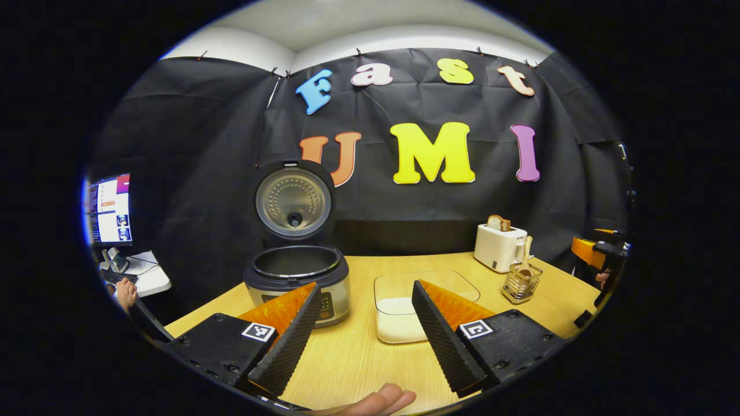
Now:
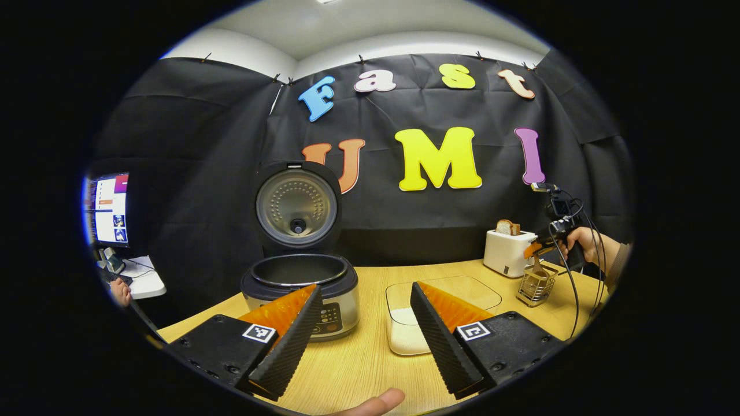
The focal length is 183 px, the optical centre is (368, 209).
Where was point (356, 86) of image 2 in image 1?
[353, 80]
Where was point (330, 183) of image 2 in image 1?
[324, 180]
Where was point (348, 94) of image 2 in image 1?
[345, 87]
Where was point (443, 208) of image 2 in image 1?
[436, 201]
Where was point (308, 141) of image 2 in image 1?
[305, 134]
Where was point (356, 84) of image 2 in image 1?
[353, 77]
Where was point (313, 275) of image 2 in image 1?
[309, 266]
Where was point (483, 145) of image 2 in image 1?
[478, 140]
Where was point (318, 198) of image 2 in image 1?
[314, 193]
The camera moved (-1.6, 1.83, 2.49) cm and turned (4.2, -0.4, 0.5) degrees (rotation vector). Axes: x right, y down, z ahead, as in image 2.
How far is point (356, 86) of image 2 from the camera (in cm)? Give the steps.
Match in image 1: (353, 80)
Lens distortion: too large to triangulate
Depth ≈ 75.7 cm
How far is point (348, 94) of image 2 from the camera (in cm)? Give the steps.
Match in image 1: (345, 87)
Lens distortion: too large to triangulate
Depth ≈ 78.0 cm
